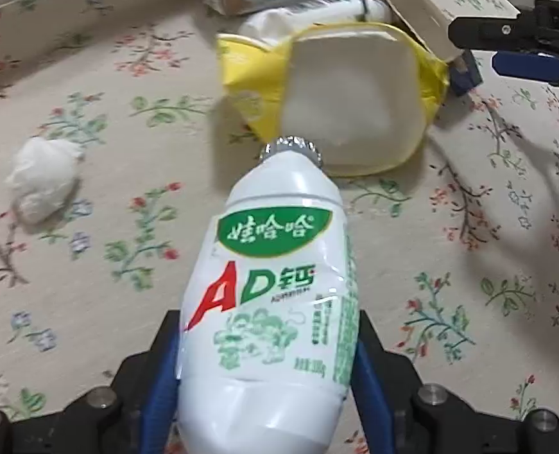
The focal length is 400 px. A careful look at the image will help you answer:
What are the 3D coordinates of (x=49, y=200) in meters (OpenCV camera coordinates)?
(-0.104, -0.012, 0.157)

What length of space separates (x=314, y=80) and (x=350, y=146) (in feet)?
0.13

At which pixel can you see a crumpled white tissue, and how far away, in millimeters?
(43,178), 153 millimeters

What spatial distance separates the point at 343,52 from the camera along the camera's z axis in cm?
16.1

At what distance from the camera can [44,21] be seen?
182 millimetres

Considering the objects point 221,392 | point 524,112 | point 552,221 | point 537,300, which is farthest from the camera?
point 524,112

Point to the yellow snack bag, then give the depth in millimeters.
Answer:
(346, 101), 172 millimeters

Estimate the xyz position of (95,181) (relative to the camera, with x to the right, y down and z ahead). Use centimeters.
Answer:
(-9.0, -2.2, 17.8)

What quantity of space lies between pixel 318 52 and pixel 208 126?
0.244 ft

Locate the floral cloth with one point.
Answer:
(506,270)

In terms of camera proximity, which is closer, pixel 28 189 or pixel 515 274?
pixel 28 189

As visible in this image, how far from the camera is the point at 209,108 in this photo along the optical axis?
0.21 m

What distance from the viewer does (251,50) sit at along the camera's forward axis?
0.570ft

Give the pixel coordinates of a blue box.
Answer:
(416, 13)

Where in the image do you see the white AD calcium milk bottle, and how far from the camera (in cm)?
[276,327], 10.2 cm

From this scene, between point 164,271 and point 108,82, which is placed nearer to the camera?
point 164,271

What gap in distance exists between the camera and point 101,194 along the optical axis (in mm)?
175

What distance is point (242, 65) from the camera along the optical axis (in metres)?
0.16

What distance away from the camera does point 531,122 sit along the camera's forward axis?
266mm

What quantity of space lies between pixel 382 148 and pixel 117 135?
0.14m

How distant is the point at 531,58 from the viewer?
214 millimetres
